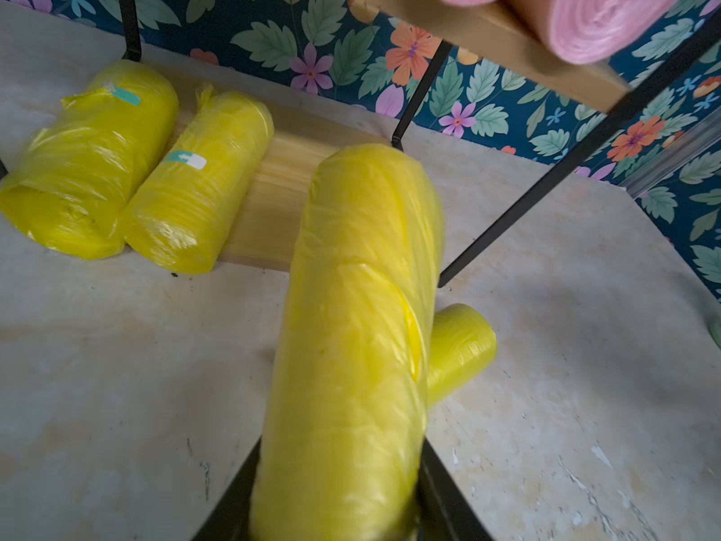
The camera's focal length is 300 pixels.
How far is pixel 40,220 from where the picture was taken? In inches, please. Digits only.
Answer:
5.9
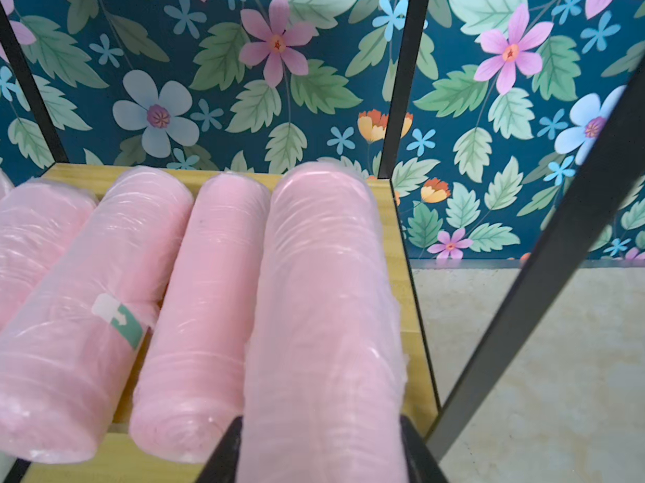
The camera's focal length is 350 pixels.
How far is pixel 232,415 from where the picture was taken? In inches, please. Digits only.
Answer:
4.6
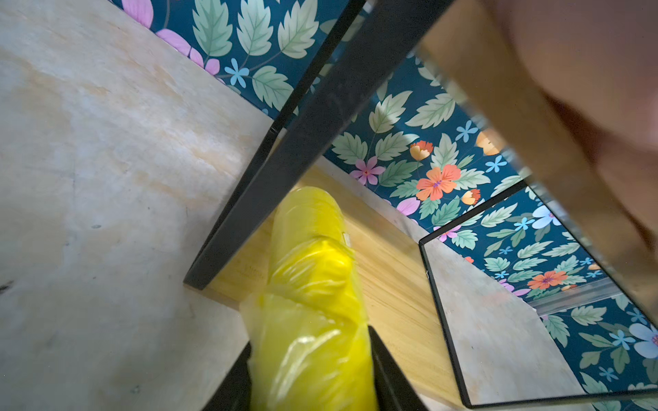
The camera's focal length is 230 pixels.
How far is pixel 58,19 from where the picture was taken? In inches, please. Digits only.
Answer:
7.9
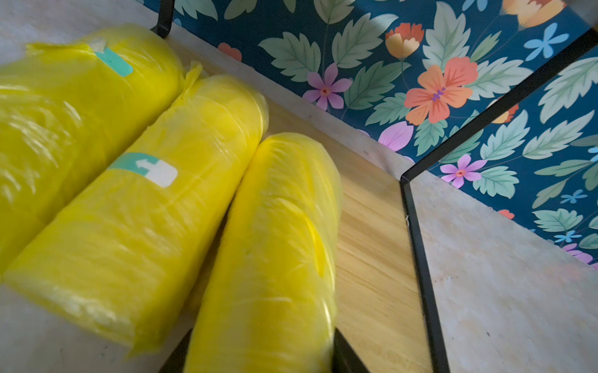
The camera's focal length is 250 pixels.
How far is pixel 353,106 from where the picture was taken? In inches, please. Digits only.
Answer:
14.3
